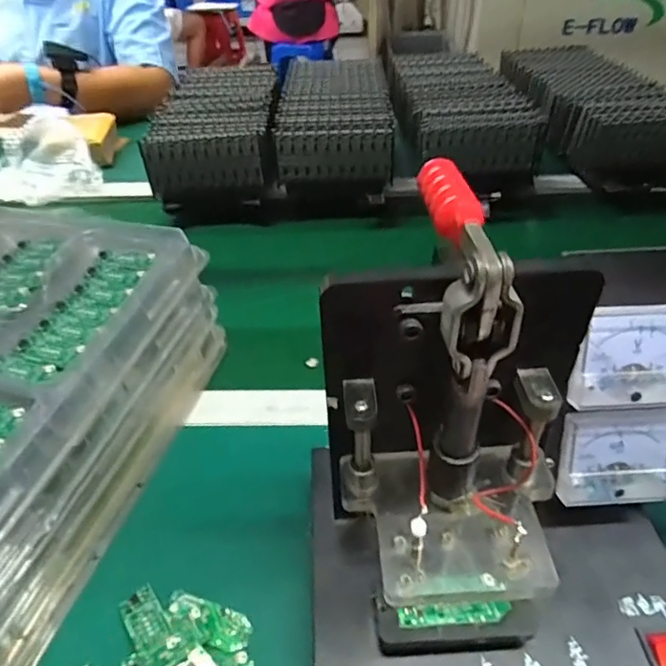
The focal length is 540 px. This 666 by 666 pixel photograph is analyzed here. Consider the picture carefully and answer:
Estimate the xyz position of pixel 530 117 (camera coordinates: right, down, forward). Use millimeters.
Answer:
(277, -302, 749)

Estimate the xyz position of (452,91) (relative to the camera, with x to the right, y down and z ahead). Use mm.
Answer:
(189, -384, 851)

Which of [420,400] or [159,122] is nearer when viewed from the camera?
[420,400]

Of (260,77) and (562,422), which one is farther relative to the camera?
(260,77)

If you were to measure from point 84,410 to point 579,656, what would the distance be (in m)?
0.332

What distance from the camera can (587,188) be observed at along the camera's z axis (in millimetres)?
824

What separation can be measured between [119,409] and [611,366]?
333mm

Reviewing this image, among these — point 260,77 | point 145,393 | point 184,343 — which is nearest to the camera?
point 145,393

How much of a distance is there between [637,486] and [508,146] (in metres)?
0.566

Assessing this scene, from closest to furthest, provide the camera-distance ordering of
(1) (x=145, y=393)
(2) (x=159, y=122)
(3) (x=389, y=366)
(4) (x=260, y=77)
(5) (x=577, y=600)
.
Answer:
(3) (x=389, y=366), (5) (x=577, y=600), (1) (x=145, y=393), (2) (x=159, y=122), (4) (x=260, y=77)

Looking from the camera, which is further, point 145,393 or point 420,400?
point 145,393

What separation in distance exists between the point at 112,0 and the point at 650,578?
1.262 metres

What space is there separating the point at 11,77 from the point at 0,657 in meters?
0.934

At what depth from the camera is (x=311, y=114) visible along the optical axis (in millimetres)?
790

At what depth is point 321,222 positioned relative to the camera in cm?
74.4

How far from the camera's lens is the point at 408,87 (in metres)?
0.883

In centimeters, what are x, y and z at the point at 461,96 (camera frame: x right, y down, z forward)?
(19.9, -36.7, 82.9)

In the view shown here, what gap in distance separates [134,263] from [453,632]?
374 mm

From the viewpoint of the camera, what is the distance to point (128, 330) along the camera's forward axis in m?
0.398

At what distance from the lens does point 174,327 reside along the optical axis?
462 millimetres

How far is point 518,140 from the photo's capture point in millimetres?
744

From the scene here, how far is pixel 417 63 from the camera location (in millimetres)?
985

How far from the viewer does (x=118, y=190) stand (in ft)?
2.676
